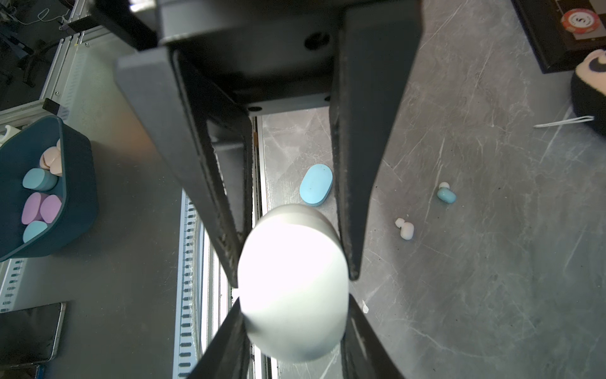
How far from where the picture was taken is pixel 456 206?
28.5 cm

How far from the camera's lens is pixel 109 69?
53.9cm

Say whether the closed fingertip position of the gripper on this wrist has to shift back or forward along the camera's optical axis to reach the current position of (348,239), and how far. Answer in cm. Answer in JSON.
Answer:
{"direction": "back", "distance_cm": 2.0}

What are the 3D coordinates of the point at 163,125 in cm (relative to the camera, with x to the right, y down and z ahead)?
(-3.8, -1.6, 6.2)

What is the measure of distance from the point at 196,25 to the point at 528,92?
0.46 meters

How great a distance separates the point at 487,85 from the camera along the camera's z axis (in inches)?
12.85

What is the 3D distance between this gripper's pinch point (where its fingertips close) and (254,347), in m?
0.25

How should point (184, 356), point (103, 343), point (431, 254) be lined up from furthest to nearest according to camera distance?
point (103, 343) → point (184, 356) → point (431, 254)

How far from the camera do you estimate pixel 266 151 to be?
37.2 cm

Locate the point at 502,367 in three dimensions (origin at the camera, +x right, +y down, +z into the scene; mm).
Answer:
(222, 185, 228)

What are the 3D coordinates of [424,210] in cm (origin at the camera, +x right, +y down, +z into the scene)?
(17.5, 3.5, 29.1)

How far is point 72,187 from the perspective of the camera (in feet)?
1.18

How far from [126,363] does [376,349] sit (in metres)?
0.42

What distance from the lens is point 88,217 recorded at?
0.38m

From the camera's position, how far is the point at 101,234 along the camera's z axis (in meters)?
0.39

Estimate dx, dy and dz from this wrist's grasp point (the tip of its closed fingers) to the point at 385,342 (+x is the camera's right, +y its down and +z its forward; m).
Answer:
(0.109, 0.129, 0.161)

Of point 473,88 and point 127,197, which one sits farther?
point 127,197

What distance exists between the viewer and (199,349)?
29.4cm

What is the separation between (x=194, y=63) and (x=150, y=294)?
15.22 inches

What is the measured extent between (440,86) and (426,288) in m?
0.29

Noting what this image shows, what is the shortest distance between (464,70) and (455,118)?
0.281ft

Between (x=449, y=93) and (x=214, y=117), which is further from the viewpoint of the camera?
(x=449, y=93)

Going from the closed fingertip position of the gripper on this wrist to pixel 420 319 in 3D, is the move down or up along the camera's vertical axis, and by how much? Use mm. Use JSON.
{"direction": "down", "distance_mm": 103}

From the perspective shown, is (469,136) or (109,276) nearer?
(469,136)

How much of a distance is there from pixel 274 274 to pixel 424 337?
275 mm

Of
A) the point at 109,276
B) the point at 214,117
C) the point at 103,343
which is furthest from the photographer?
the point at 109,276

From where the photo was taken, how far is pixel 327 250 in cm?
7.3
